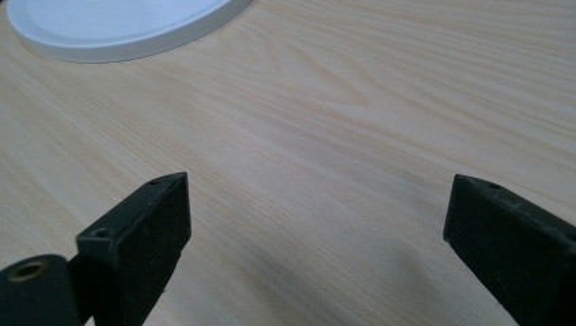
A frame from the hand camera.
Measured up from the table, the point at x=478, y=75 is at 0 millimeters.
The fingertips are 22 millimeters off the table.
